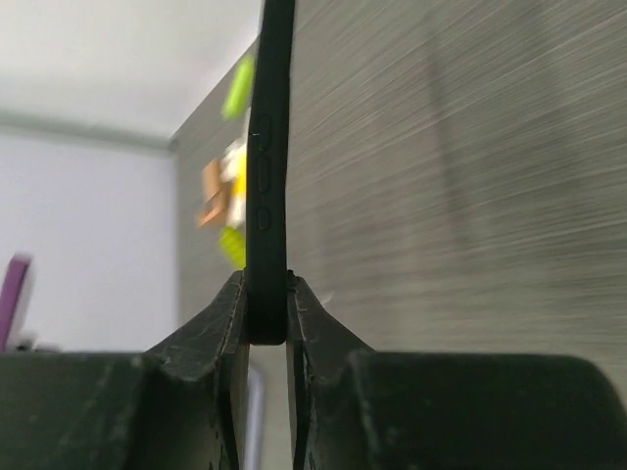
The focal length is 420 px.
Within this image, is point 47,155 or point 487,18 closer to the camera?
point 487,18

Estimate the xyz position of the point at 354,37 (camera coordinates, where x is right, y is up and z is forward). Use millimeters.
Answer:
(35, 173, 376)

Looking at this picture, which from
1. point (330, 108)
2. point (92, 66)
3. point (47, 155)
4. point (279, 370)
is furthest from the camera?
point (47, 155)

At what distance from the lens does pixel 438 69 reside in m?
0.30

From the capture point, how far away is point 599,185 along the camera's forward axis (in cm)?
21.9

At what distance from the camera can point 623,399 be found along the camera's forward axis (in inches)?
8.09

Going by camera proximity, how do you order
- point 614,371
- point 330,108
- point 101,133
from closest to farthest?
1. point 614,371
2. point 330,108
3. point 101,133

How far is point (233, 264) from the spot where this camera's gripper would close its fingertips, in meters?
0.41

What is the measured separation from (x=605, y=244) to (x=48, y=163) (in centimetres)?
79.5

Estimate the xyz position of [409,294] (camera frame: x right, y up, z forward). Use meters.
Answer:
(0.068, -0.043, 0.312)

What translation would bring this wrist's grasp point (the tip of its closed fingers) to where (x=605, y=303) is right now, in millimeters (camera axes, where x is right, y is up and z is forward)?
(155, -15, 65)

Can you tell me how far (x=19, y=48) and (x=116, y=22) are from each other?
15.7 cm

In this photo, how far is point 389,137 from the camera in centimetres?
33.6

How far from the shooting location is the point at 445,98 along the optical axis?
0.29 metres

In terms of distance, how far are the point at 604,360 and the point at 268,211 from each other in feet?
0.61

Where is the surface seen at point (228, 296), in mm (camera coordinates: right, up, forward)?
(-24, -17, 116)

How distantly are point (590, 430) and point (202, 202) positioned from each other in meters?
0.66

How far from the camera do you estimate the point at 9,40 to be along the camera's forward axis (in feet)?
1.71

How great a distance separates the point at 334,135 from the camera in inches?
15.40

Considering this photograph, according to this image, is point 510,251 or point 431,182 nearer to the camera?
point 510,251

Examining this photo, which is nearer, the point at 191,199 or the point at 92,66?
the point at 92,66

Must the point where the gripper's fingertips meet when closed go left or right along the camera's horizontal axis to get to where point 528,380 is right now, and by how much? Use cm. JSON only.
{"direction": "right", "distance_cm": 3.3}

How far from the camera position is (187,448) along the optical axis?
0.05m

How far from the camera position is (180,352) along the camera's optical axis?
77 mm

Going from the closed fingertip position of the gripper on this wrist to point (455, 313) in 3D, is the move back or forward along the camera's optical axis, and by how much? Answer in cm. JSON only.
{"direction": "forward", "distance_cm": 13.1}

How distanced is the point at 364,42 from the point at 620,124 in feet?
0.70

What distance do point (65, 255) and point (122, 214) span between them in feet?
0.41
